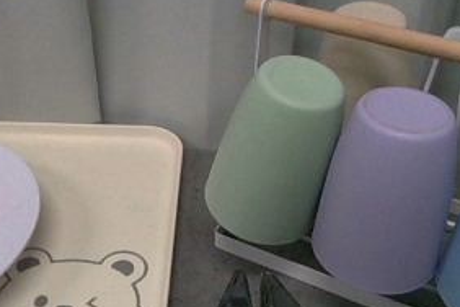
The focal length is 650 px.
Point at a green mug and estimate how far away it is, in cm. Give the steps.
Position in the image: (271, 162)
Edge pixels: (248, 241), (303, 58)
Size in the image = sqrt((303 - 248)^2 + (241 - 58)^2) = 191 px
Physical size ≈ 12.1 cm
Distance from the camera = focal length * physical size / size in the image = 650 * 12.1 / 191 = 41.2 cm
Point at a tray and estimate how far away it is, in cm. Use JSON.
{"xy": [108, 178], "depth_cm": 56.9}
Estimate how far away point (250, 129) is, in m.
0.39
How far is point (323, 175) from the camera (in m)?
0.39
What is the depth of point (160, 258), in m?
0.48
